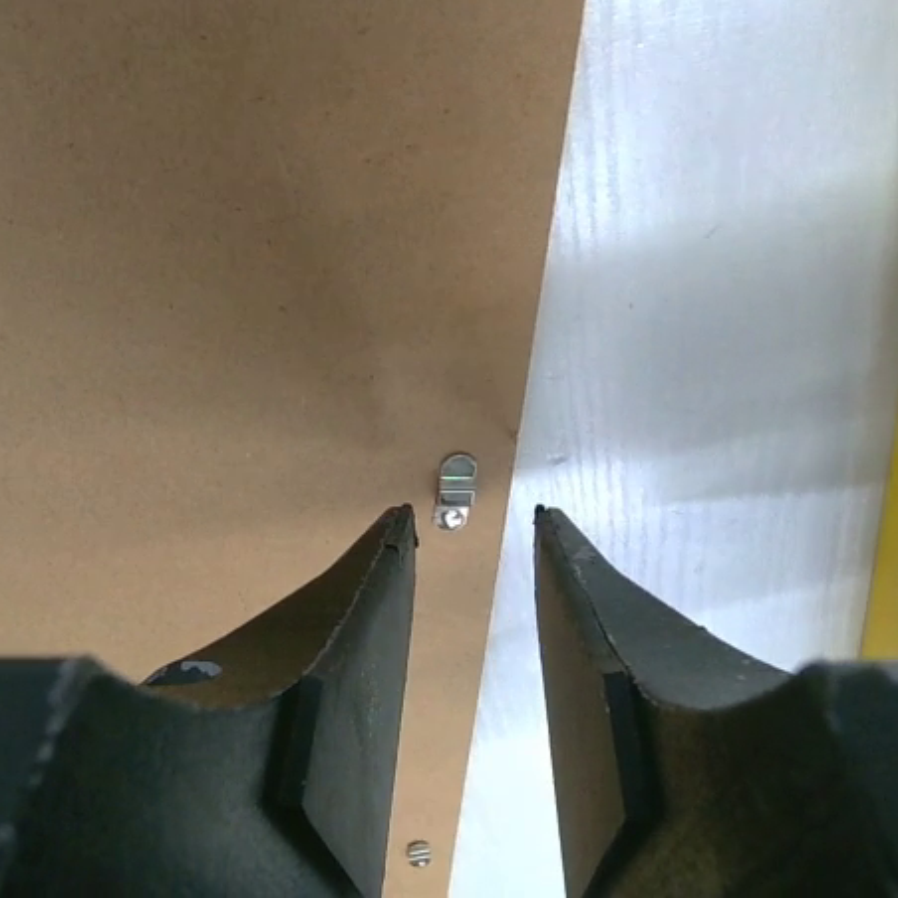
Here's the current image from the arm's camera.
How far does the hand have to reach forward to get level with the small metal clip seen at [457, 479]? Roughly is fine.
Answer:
~2 centimeters.
